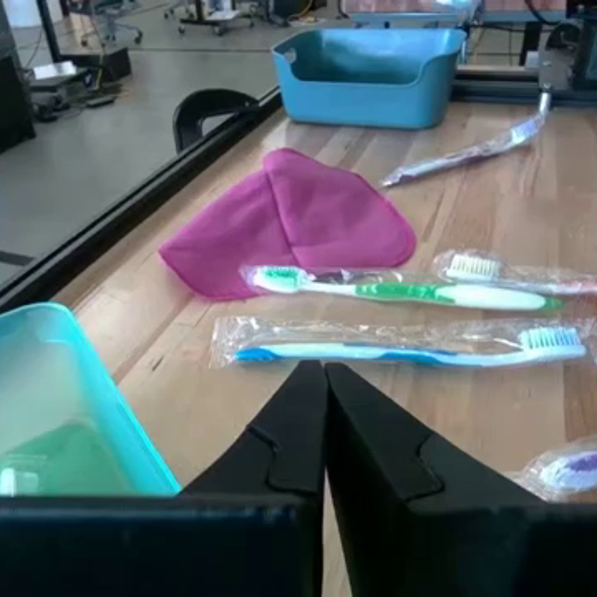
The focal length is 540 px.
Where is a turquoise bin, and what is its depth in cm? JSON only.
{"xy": [332, 63], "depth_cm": 69.8}
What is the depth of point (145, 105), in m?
4.07
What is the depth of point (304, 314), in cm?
33.6
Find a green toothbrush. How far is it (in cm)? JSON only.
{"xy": [281, 279], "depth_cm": 35.0}
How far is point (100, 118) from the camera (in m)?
3.92
